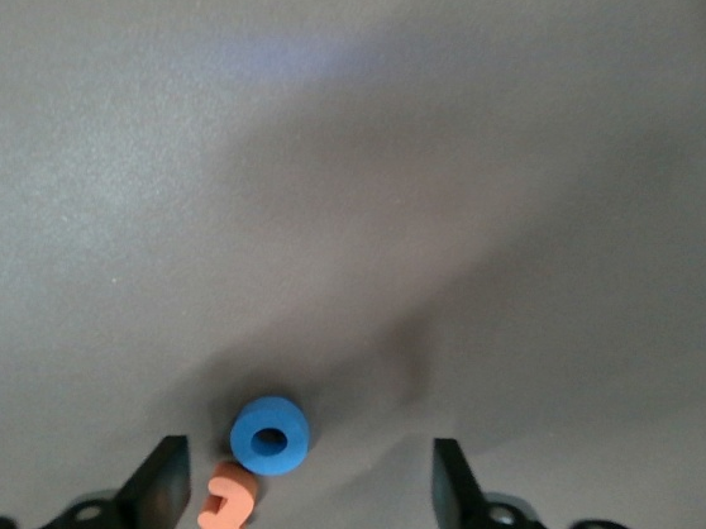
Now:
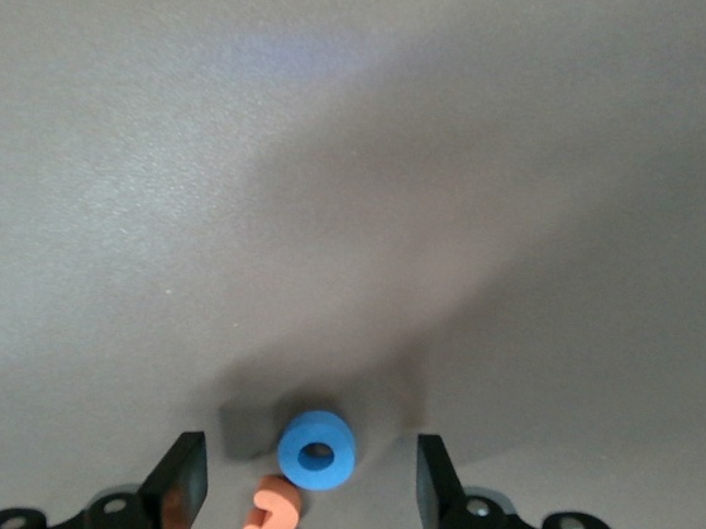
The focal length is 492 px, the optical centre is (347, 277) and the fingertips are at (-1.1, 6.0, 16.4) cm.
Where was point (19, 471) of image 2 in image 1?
out of view
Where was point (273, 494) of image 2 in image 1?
[228, 480]
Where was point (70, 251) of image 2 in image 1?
[8, 240]
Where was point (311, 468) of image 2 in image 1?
[265, 454]
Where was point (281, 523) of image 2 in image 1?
[237, 508]
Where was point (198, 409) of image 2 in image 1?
[150, 398]
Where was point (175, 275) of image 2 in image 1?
[120, 263]
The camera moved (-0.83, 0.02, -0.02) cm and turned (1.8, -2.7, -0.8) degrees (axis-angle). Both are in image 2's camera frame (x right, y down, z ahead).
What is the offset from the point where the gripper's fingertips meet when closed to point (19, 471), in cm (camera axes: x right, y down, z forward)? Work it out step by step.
Match in image 1: out of view, so can't triangulate
Depth by eye ≈ 17.0 cm
Right of the camera ≈ -11.5 cm
Down from the camera ≈ 6.8 cm
Offset = (right, down, depth) - fingertips = (-11.5, 6.8, 17.0) - (-1.1, 6.0, 16.4) = (-10.4, 0.8, 0.6) cm
Would closing now pinch that exact spot? no
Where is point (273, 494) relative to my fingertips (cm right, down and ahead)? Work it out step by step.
Match in image 1: (228, 480)
Lens distortion: small
Without the rotation = (228, 480) rotated by (-1.8, 2.7, 0.8) degrees = (248, 495)
Shift in x = 248 - 273 = -25 px
Pixels from centre = 248 - 347 = -99 px
Depth = (focal length * move right - pixels from centre * move ahead) / shift = (492 * (-0.83) - (-99) * (-0.02)) / (-25) = (-408.36 - 1.98) / (-25) = -410.34 / (-25) = 16.4 cm
Right of the camera = (x - centre x) * depth / focal length = (273 - 347) * 16.4 / 492 = -2.5 cm
Down from the camera = (y - centre y) * depth / focal length = (494 - 277) * 16.4 / 492 = 7.2 cm
Offset = (right, down, depth) - fingertips = (-2.5, 7.2, 16.4) - (-1.1, 6.0, 16.4) = (-1.4, 1.2, 0.0) cm
Would closing now pinch that exact spot? maybe
